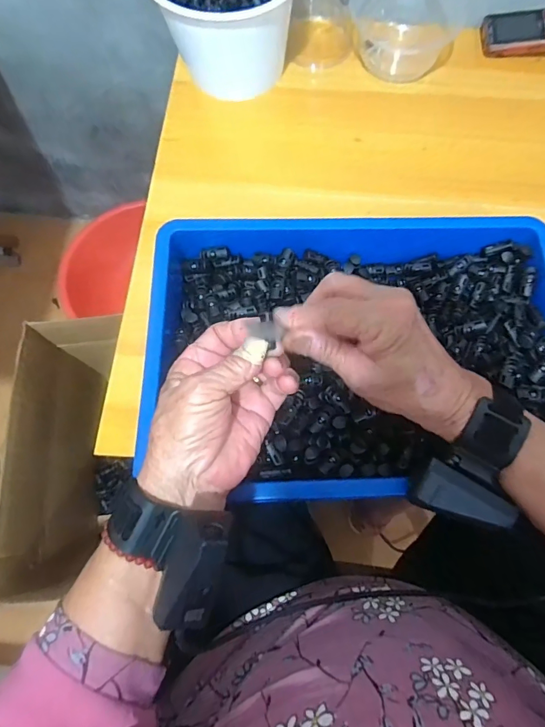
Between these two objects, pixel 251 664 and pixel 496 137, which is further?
pixel 496 137

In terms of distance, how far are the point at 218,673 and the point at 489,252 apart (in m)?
0.456

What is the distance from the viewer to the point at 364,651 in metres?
0.324

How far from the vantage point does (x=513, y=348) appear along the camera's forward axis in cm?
36.0

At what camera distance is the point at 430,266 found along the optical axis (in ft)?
1.335

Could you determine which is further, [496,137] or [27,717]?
[496,137]

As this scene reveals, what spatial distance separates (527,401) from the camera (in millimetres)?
340

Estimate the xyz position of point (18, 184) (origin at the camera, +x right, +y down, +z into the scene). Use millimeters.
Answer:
(-568, -411, 1015)

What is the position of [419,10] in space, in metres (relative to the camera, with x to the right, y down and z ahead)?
(0.195, -0.463, 0.523)

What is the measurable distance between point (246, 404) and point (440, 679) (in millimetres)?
231

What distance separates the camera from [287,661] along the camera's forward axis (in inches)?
13.30

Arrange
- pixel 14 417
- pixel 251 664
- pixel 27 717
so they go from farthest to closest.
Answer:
1. pixel 14 417
2. pixel 251 664
3. pixel 27 717

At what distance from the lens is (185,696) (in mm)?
379

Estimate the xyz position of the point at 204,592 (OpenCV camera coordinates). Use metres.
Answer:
(-0.036, 0.127, 0.249)

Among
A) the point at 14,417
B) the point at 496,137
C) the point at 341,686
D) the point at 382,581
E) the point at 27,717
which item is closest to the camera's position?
the point at 27,717

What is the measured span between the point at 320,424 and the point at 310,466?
0.033 metres

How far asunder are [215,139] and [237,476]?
42.5cm

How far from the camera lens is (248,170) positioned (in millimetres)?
531

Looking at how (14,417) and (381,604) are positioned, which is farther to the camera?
(14,417)

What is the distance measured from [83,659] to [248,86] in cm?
58.0

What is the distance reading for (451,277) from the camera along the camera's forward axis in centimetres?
40.9

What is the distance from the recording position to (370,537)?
31.61 inches

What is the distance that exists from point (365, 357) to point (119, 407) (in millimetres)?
255
